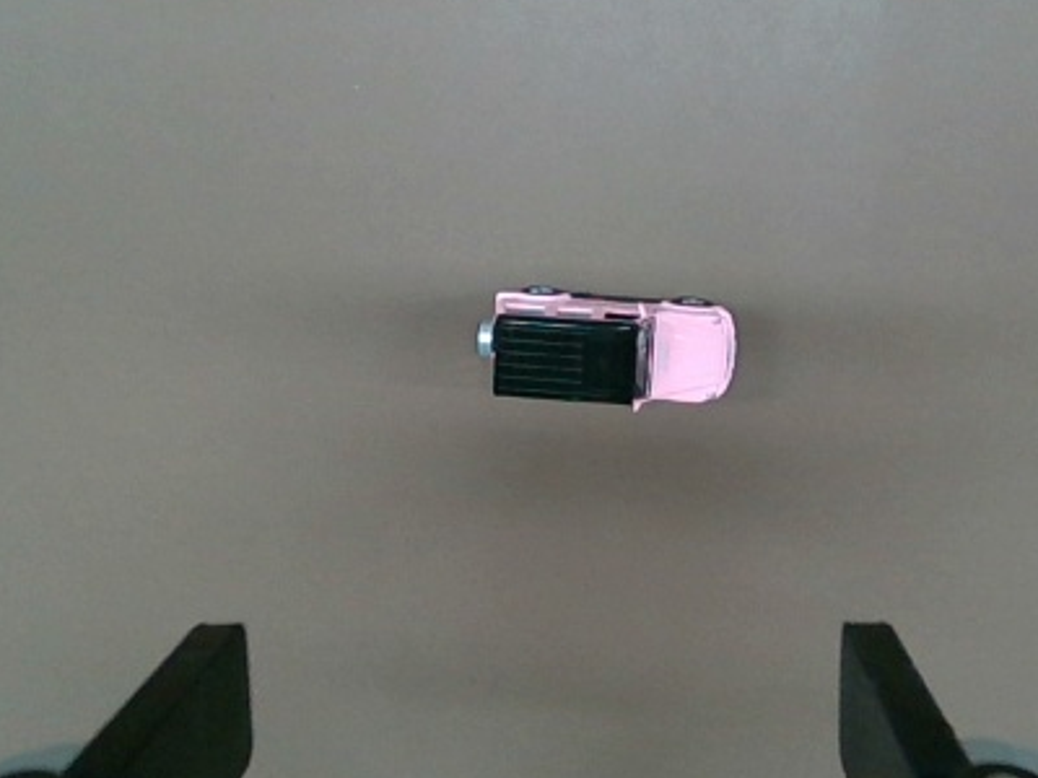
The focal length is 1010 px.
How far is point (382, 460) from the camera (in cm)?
56.7
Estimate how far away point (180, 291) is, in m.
0.559
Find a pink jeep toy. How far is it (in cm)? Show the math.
Position in the image: (559, 343)
Edges: (478, 339), (734, 357)
Size in pixels = sqrt((734 - 478)^2 + (357 - 339)^2) = 257 px
True size: about 13.0 cm
Depth = focal length * true size / size in pixels = 1010 * 13.0 / 257 = 51.1 cm
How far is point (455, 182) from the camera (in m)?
0.541
